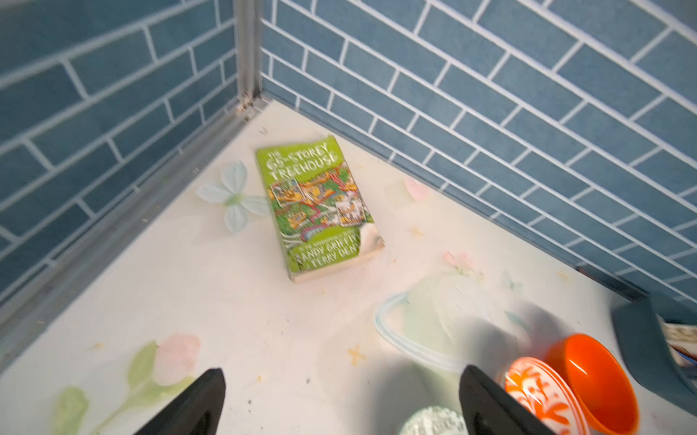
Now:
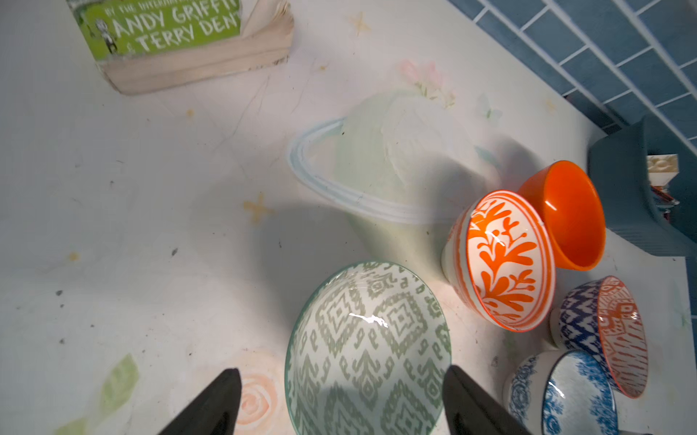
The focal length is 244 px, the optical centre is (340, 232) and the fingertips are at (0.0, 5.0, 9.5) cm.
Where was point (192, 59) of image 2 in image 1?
[332, 267]
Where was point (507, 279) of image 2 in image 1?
out of view
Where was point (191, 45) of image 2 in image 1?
[334, 262]
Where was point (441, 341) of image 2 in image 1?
out of view
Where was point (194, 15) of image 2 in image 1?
[336, 246]
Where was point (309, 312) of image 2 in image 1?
out of view
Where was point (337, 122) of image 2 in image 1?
[404, 294]
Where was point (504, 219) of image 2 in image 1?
[537, 379]
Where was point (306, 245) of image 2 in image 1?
[385, 384]
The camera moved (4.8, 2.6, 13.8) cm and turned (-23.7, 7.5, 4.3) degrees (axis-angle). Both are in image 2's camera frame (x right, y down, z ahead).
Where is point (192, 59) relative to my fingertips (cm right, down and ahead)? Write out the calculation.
In image 1: (332, 267)
Lens distortion: small, but non-square pixels can throw off triangulation
Depth by eye ~ 16.5 cm
Right of the camera ~ -10.0 cm
Down from the camera ~ -11.0 cm
Offset = (right, down, depth) - fingertips = (-10.0, -11.0, 16.5) - (0.0, 5.0, 9.5) = (-10.0, -16.0, 7.0) cm
Between the fingers? no
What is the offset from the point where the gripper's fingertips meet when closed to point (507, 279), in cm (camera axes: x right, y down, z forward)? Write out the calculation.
In image 1: out of view, so can't triangulate
Depth by eye ~ 25.0 cm
Right of the camera ~ 17.2 cm
Down from the camera ~ 4.5 cm
Offset = (right, down, depth) - fingertips = (17.2, 4.5, 25.0) - (0.0, 5.0, 9.5) = (17.2, -0.5, 15.5) cm
Between the fingers? no
